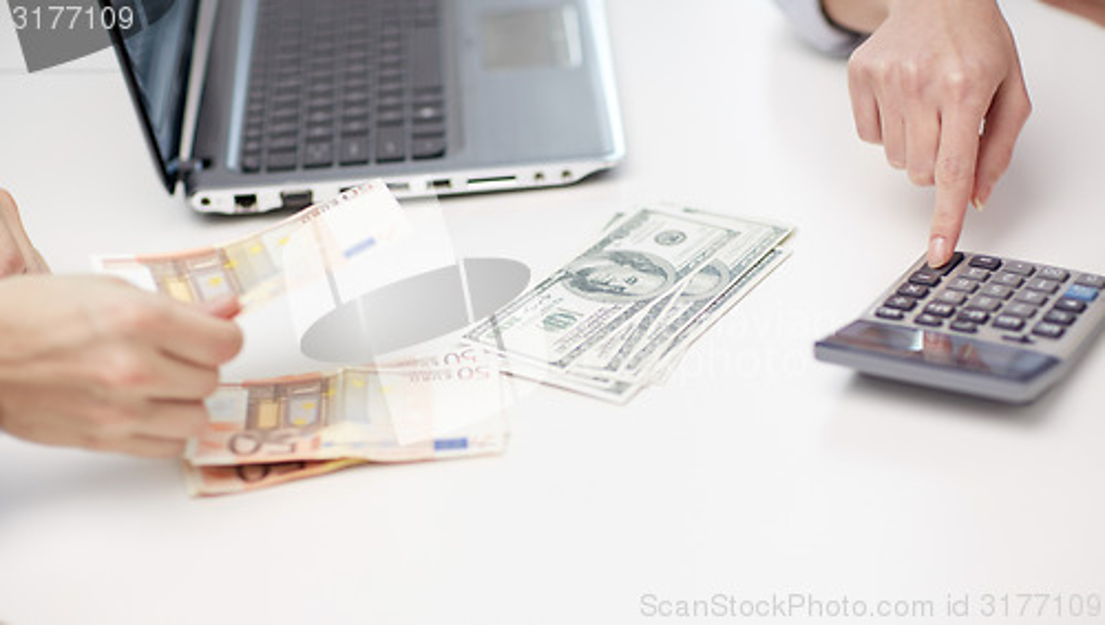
From one end to the other, the calculator display screen at x=944, y=350 is roughly 9.2 centimeters.
